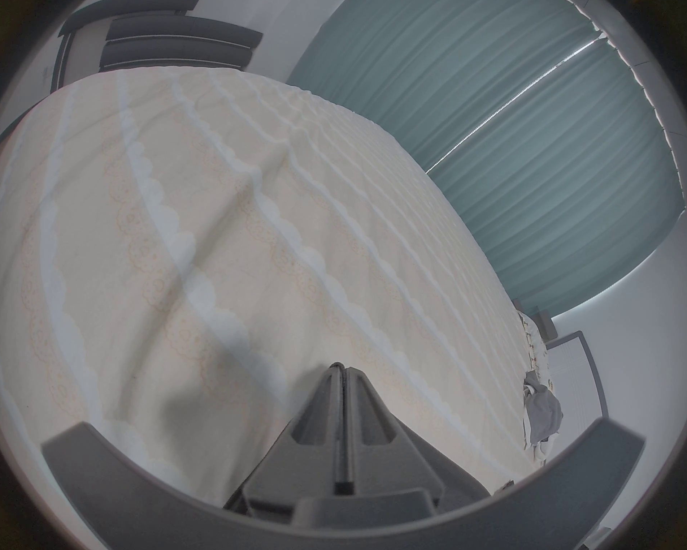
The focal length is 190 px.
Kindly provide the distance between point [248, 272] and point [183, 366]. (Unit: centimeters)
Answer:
about 6.3 centimeters
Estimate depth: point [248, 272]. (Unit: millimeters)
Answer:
about 107 millimeters
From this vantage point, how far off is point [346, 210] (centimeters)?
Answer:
about 20.3 centimeters
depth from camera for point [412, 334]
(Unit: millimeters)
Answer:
about 177 millimeters
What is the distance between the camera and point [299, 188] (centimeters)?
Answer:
about 17.2 centimeters
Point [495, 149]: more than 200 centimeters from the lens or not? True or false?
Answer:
false
